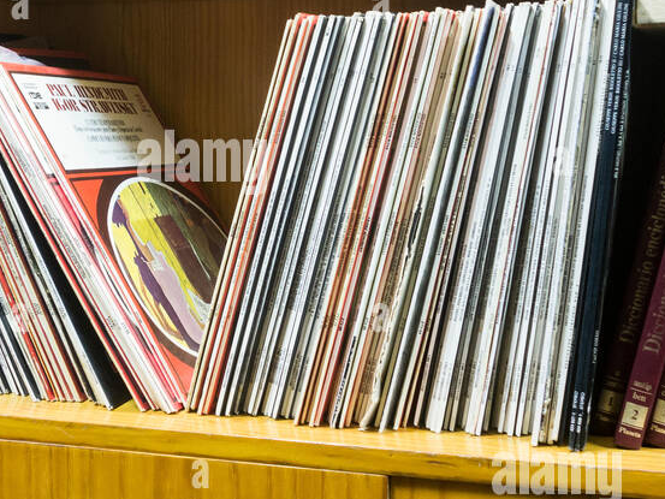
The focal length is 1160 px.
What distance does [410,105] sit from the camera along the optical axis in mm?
1004

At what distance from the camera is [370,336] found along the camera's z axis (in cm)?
102

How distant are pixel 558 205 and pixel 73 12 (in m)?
0.70

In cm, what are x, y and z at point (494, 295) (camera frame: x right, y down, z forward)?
(13, 4, 99)

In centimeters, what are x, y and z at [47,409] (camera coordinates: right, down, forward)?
(-26, 15, 106)

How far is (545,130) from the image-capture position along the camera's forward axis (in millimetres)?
979

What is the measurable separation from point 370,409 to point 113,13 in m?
0.63

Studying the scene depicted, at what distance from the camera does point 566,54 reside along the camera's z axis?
3.18 ft

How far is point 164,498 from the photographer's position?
995 mm

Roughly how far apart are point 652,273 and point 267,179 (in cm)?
33

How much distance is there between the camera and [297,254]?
103 centimetres

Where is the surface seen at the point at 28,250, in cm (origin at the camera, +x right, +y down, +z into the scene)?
(-29, 0, 107)

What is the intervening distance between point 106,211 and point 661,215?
50cm

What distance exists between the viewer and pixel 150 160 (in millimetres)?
1269

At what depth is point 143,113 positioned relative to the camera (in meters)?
1.32

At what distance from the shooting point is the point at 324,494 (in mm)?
961

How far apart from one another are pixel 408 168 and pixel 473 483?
0.87 ft

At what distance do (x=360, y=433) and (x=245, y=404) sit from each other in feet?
0.38
